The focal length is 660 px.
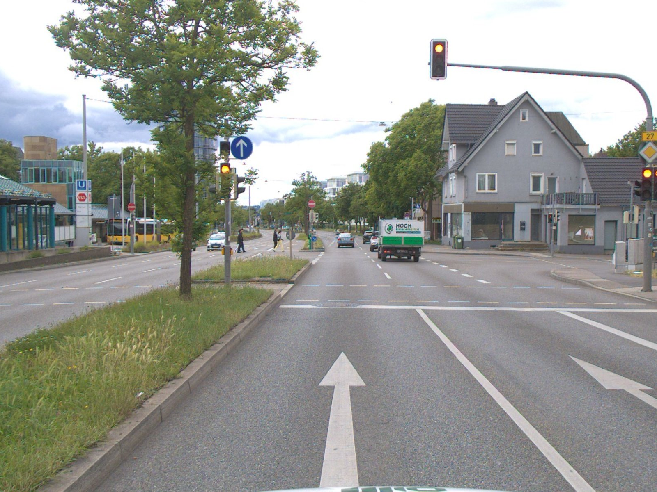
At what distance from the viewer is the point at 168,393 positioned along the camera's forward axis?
5.97m

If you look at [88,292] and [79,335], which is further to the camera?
[88,292]

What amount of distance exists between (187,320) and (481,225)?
57.2 metres

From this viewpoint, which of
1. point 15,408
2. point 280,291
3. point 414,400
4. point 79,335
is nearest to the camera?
point 15,408

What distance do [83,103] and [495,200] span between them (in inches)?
1255

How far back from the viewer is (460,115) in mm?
57023

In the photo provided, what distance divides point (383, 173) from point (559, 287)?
52.0 meters

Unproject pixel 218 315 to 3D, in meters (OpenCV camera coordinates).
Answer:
(-1.61, 0.98, 9.84)

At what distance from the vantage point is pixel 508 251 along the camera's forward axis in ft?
158

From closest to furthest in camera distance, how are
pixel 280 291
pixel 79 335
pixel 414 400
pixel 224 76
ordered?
pixel 414 400
pixel 79 335
pixel 224 76
pixel 280 291

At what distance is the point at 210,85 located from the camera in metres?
12.1

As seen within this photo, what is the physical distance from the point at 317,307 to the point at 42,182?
68.6 meters

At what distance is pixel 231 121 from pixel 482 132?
46192 millimetres

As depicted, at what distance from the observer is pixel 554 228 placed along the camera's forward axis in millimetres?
46053

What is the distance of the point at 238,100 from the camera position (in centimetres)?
1402

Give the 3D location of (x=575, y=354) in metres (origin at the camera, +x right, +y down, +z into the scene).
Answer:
(3.29, 1.38, 8.67)

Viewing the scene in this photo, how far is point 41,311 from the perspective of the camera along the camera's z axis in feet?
45.8

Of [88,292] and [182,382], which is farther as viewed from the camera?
[88,292]

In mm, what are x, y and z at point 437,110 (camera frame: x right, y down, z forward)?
(11847, -13982, 71075)

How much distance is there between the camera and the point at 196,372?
22.8 feet

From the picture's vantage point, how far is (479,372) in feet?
24.8

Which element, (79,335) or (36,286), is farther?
(36,286)

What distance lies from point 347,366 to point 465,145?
50416 mm
